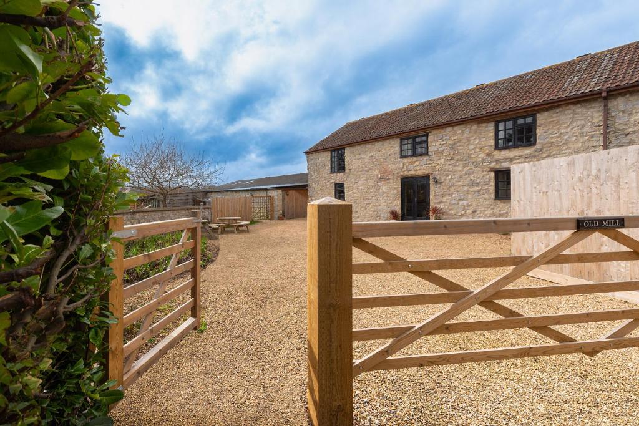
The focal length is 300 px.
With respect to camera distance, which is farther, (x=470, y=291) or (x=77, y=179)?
(x=470, y=291)

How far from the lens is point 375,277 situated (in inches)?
235

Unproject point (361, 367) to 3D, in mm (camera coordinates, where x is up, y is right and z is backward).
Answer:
(-1080, 294, -2074)

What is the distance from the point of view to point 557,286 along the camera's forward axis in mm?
2533

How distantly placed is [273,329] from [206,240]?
23.1ft

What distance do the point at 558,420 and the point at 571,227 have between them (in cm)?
140

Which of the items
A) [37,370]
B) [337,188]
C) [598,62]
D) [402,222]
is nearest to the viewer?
[37,370]

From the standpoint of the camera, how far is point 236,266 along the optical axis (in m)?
6.95

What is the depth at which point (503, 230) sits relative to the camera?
7.11 feet

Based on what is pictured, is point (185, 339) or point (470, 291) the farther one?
point (185, 339)

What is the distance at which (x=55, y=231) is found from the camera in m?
1.27

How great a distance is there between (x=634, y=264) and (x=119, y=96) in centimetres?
635

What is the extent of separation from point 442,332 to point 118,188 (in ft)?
8.06

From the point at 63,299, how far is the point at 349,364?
153 centimetres

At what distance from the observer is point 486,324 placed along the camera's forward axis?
236 cm

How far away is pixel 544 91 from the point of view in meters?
11.6

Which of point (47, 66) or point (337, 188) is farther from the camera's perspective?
point (337, 188)

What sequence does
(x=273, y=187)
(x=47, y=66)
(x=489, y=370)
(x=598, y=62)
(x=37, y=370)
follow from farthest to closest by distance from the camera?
(x=273, y=187)
(x=598, y=62)
(x=489, y=370)
(x=37, y=370)
(x=47, y=66)

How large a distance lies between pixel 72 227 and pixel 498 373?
3386 mm

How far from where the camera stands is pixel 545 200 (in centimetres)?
569

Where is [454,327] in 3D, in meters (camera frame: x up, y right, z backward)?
(-0.89, 1.05, -2.31)

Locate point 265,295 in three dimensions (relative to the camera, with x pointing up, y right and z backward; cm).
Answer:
(-138, -89, -493)

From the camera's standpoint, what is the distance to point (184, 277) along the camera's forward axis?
5.94 m
